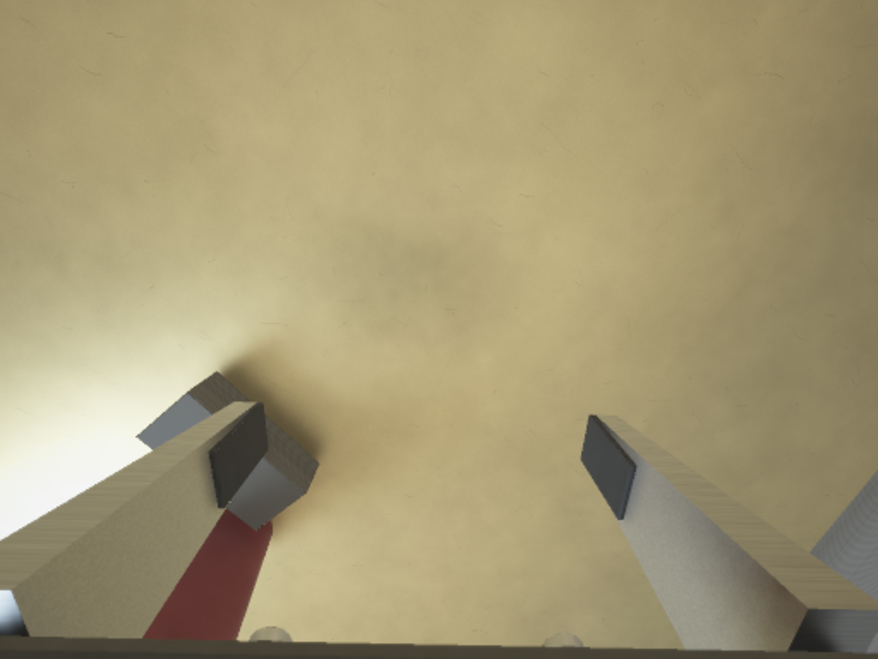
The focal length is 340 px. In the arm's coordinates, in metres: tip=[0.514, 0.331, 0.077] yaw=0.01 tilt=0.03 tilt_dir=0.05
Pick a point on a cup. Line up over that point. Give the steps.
Cup: at (215, 584)
Spot straight below the gripper: (425, 340)
Gap right in the picture ≈ -0.101 m
Gap up in the picture ≈ -0.111 m
Picture right, in the arm's axes = (cos(yaw), sin(yaw)) = (cos(0.01), sin(0.01)) = (1.000, 0.010)
Picture up, in the arm's axes = (-sin(yaw), cos(yaw)) = (-0.010, 1.000)
Move = gap right · picture right + gap up · picture up = -0.101 · (1.000, 0.010) + (-0.111) · (-0.010, 1.000) = (-0.100, -0.112) m
Target = tip + move = (0.514, 0.331) + (-0.100, -0.112) = (0.414, 0.219) m
Distance to move = √((-0.100)² + (-0.112)²) = 0.150 m
Already lined up (within 0.02 m)? 0.150 ≥ 0.02, so no
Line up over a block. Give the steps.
Block: at (271, 474)
Spot straight below the gripper: (425, 340)
Gap right in the picture ≈ -0.082 m
Gap up in the picture ≈ -0.070 m
Picture right, in the arm's axes = (cos(yaw), sin(yaw)) = (cos(0.01), sin(0.01)) = (1.000, 0.010)
Picture up, in the arm's axes = (-sin(yaw), cos(yaw)) = (-0.010, 1.000)
Move = gap right · picture right + gap up · picture up = -0.082 · (1.000, 0.010) + (-0.070) · (-0.010, 1.000) = (-0.081, -0.071) m
Target = tip + move = (0.514, 0.331) + (-0.081, -0.071) = (0.433, 0.260) m
Distance to move = √((-0.081)² + (-0.071)²) = 0.108 m
Already lined up (within 0.02 m)? 0.108 ≥ 0.02, so no
